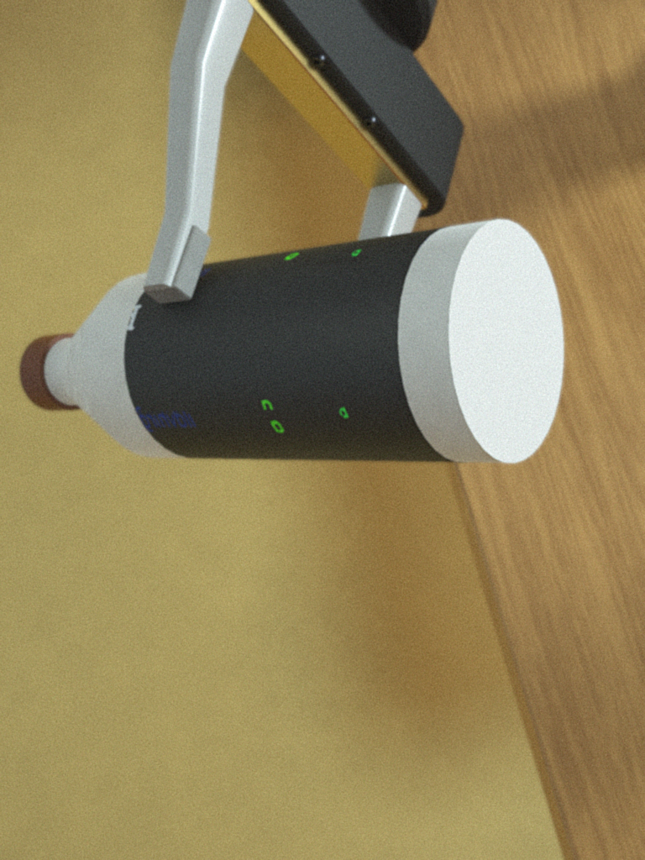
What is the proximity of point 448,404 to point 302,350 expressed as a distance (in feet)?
0.151

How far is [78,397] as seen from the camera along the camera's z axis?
0.355 meters

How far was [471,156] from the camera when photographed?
2.148ft

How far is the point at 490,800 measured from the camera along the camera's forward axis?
138.1cm

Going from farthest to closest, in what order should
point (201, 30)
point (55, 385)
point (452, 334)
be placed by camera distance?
point (55, 385) > point (201, 30) > point (452, 334)

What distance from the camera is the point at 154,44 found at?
174.0cm

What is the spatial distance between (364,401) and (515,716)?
1242mm

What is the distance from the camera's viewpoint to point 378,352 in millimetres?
262

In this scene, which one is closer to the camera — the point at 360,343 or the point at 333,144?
the point at 360,343

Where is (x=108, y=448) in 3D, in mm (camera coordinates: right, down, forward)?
(-323, 29, 1527)

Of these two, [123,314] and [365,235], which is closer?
[123,314]

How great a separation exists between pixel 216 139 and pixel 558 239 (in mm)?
367

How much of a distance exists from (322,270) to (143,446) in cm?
9.9

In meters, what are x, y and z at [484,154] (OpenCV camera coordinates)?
(0.105, -0.179, 0.655)

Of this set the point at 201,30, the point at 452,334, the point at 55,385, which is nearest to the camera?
the point at 452,334

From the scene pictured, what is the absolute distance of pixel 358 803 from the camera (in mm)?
1380

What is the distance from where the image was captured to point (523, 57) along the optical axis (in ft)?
2.221

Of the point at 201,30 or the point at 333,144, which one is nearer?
the point at 201,30

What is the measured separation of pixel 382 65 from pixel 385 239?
0.421 ft

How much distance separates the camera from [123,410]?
1.083ft

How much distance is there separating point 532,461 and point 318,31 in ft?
1.039

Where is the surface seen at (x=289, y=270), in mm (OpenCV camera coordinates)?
(-10, -46, 292)

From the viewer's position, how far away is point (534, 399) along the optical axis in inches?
11.24
